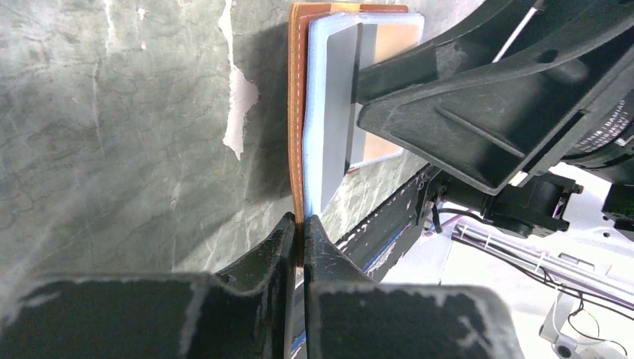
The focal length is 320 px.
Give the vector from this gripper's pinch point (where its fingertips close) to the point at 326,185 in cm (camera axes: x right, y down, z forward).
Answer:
(1.1, -1.5, 1.2)

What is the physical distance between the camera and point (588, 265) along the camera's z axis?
0.691m

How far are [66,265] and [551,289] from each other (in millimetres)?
919

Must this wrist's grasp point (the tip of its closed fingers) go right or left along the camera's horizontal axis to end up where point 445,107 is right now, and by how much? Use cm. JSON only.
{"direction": "right", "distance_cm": 6.7}

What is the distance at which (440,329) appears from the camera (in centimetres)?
3.1

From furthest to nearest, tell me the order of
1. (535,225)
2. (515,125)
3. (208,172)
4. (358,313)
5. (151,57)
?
1. (535,225)
2. (515,125)
3. (208,172)
4. (151,57)
5. (358,313)

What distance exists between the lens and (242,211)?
0.517 ft

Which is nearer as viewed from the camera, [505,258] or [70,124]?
[70,124]

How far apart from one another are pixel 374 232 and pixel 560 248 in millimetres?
629

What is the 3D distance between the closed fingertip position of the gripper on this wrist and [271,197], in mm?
31

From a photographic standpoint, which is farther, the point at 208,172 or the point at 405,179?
the point at 405,179

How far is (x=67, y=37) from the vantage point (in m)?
0.083

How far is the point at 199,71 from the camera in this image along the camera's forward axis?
11.5 cm

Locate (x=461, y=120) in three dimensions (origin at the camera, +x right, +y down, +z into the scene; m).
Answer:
(0.070, -0.029, 0.154)

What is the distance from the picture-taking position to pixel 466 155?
0.166 m

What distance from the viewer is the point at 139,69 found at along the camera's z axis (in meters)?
0.099

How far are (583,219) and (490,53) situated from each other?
0.298m

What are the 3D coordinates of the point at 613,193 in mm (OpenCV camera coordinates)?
(215, 9, 230)

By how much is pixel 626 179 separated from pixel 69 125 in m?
0.294

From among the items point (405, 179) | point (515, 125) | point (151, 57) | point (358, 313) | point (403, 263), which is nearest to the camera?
point (358, 313)

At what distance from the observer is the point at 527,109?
0.152 metres

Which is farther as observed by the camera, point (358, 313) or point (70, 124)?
point (70, 124)

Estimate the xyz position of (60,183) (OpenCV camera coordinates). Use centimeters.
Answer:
(-7.4, 0.1, 9.2)

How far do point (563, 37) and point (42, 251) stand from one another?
204 mm

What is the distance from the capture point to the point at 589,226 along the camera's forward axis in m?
0.357

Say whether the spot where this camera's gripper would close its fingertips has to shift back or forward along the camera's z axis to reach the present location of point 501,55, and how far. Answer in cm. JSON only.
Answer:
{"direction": "forward", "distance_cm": 2.9}

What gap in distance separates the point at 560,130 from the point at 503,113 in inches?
1.19
